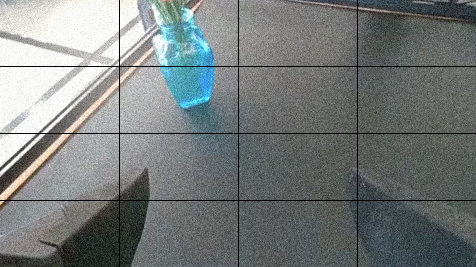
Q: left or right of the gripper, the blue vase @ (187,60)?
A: Left.
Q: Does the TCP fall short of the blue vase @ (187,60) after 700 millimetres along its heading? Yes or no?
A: No.
